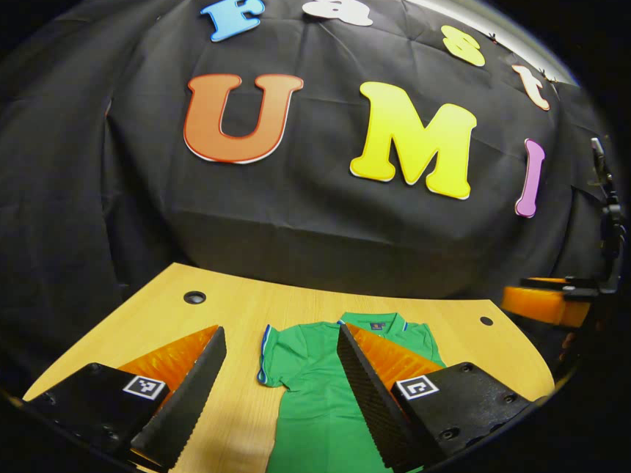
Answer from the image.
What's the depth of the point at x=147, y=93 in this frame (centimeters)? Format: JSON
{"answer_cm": 39.5}
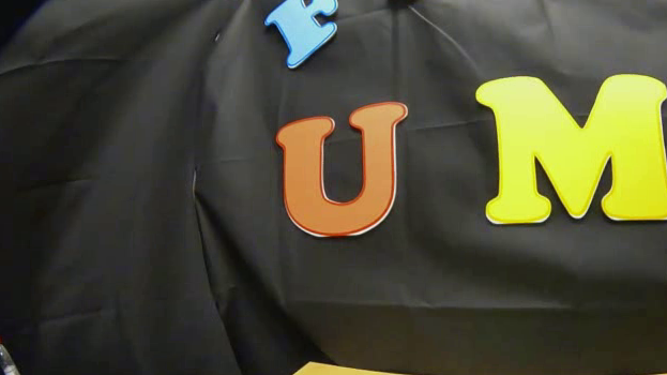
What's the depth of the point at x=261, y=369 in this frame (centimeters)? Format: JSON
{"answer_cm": 79.0}
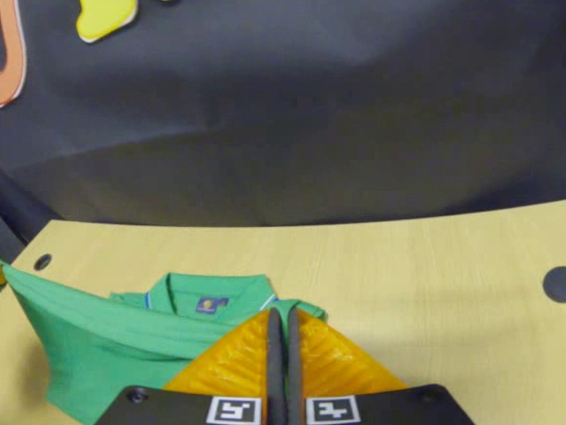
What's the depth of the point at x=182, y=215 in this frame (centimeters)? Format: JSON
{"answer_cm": 47.9}
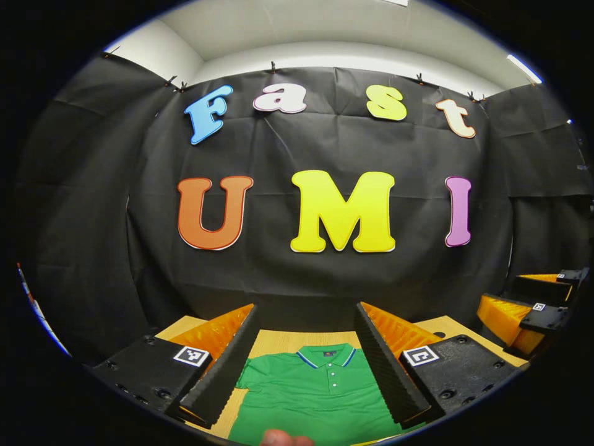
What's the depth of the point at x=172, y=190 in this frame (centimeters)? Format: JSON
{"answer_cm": 67.3}
